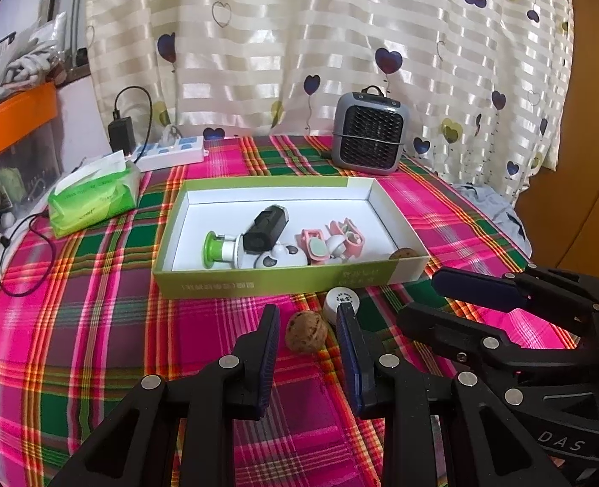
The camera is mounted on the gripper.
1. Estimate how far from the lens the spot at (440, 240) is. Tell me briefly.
29.8 centimetres from the camera.
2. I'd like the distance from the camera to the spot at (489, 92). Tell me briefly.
Estimated at 51.3 centimetres.
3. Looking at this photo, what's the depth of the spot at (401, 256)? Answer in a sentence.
The spot at (401, 256) sits about 22.8 centimetres away.
